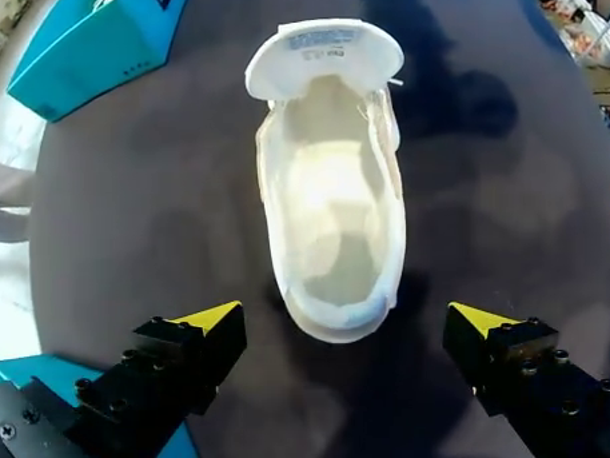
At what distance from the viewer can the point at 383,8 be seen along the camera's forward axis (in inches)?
11.17

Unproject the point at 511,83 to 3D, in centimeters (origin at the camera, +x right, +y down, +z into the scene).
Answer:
(25.3, -17.8, 24.5)

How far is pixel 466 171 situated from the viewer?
0.242 meters

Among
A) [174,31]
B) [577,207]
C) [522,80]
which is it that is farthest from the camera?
[174,31]

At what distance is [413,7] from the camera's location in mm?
279

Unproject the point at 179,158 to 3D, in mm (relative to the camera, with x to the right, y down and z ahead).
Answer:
(-142, -74, 287)

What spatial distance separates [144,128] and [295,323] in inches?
11.42

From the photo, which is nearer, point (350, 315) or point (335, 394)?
point (350, 315)

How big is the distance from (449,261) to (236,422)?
27.1 centimetres

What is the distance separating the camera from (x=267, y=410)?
0.239 metres

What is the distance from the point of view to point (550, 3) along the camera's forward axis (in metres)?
0.945

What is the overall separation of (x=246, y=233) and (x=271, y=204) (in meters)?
0.113

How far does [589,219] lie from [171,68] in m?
0.580

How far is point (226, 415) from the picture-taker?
9.58 inches

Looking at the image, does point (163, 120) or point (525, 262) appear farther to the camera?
point (163, 120)

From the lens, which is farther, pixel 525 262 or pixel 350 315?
pixel 525 262

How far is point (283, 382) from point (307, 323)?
0.147 meters

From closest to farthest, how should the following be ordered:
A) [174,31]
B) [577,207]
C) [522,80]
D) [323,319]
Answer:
[323,319] → [577,207] → [522,80] → [174,31]

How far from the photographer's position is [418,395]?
22.1cm

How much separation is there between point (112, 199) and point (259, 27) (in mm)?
291

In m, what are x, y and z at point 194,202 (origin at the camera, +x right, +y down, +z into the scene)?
(-0.115, -0.025, 0.276)

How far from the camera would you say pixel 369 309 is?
0.136 metres

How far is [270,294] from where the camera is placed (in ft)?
0.831
